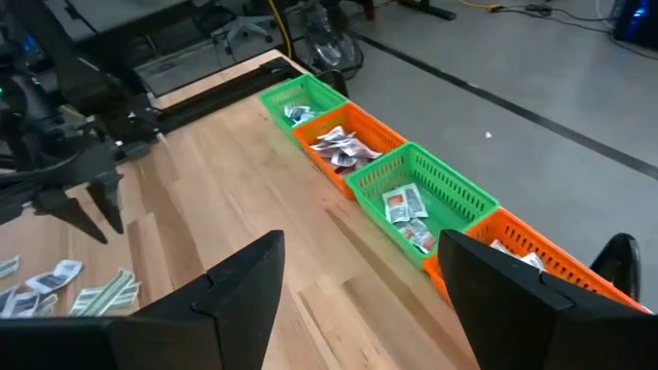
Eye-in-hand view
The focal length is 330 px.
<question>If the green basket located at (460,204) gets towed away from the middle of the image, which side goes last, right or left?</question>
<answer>Left</answer>
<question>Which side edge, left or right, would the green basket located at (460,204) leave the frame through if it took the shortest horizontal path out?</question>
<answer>Right</answer>
